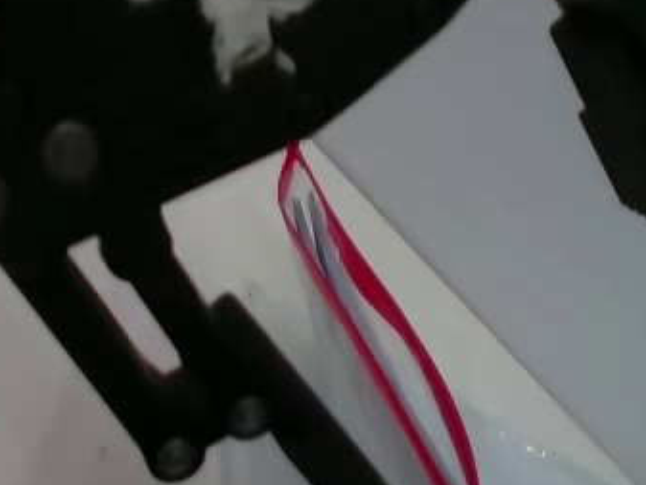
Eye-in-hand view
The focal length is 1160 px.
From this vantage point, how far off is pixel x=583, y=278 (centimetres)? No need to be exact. ~46cm.
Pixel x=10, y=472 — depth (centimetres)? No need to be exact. ~32cm.
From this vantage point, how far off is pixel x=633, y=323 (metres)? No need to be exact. ~0.45m.
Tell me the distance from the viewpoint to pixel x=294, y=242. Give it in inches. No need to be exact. ~18in.
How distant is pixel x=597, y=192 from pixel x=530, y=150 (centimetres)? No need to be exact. ~3cm.
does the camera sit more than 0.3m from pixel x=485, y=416 Yes.
